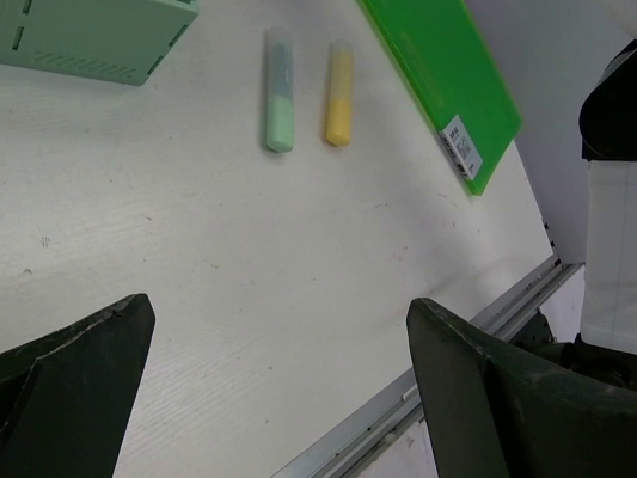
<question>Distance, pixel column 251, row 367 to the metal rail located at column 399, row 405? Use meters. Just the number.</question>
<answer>0.168</answer>
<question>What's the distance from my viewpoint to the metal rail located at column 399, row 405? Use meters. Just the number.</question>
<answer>0.433</answer>
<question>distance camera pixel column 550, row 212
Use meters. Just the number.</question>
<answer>0.766</answer>
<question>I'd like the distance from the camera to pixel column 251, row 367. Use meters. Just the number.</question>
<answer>0.336</answer>
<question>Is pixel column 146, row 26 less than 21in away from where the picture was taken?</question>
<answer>yes</answer>
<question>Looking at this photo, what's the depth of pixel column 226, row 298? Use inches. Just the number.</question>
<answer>13.2</answer>
